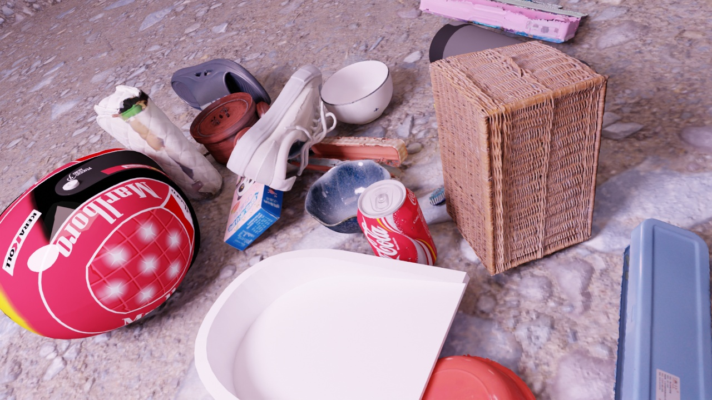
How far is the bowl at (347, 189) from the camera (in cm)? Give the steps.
Edge pixels: (371, 159), (332, 230)
Physical span parallel to the image plane ≈ 10.1 cm
Apparent span = √((371 - 332)² + (230 - 159)²) = 81 px
Focal length ≈ 510 px
Depth = focal length × physical span / apparent span = 510 × 10.1 / 81 = 63.6 cm
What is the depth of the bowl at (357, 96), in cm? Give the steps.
Edge pixels: (321, 92), (393, 92)
Physical span parallel to the image plane ≈ 11.2 cm
Apparent span = 393 - 321 = 72 px
Depth = focal length × physical span / apparent span = 510 × 11.2 / 72 = 79.3 cm
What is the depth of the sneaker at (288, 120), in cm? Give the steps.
Edge pixels: (318, 68), (239, 176)
Physical span parallel to the image plane ≈ 18.6 cm
Apparent span = √((318 - 239)² + (176 - 68)²) = 134 px
Depth = focal length × physical span / apparent span = 510 × 18.6 / 134 = 70.8 cm
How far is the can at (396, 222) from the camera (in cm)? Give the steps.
Edge pixels: (385, 179), (419, 263)
Physical span parallel to the image plane ≈ 9.6 cm
Apparent span = √((419 - 385)² + (263 - 179)²) = 91 px
Depth = focal length × physical span / apparent span = 510 × 9.6 / 91 = 53.8 cm
